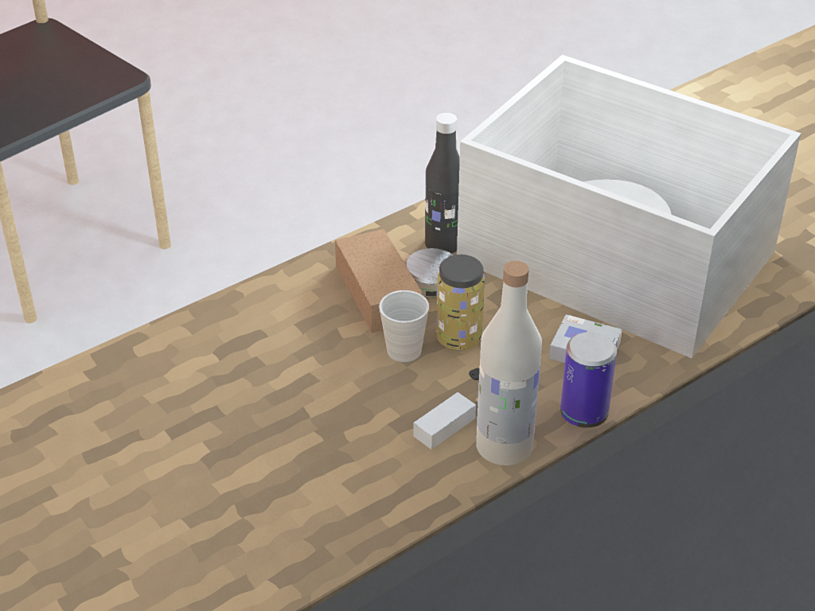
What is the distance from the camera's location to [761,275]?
2.093 m

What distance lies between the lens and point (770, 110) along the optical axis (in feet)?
8.046

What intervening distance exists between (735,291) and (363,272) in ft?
1.807

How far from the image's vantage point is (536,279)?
2.044 metres

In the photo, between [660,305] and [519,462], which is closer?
[519,462]

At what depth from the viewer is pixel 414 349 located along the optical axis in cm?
193.0

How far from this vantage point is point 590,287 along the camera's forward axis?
198.9cm

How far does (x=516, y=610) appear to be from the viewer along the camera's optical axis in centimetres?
112.8

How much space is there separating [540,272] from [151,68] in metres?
2.197

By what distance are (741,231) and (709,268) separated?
0.107 metres

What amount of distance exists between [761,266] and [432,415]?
0.616m

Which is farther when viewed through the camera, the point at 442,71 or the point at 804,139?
the point at 442,71

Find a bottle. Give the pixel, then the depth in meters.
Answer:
(508, 375), 1.687 meters

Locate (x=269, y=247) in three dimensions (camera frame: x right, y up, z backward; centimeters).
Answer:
(-33.2, 13.9, -327.6)

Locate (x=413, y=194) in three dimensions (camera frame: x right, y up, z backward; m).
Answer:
(0.015, 0.280, -3.443)

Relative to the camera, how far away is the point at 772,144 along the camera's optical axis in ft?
6.633

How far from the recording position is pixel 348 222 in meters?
3.354

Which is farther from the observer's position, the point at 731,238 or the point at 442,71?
the point at 442,71
